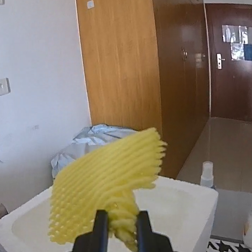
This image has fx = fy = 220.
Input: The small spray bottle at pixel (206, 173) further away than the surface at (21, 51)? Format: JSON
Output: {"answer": false}
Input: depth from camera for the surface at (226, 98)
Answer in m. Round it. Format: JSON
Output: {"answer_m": 3.45}
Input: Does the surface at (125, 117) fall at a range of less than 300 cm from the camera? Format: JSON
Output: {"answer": true}
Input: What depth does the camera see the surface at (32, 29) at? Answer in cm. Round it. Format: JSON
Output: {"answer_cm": 114}
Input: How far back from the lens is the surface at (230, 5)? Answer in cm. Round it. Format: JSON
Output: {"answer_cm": 292}
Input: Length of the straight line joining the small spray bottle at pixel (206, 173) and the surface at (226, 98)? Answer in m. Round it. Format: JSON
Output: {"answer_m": 3.56}
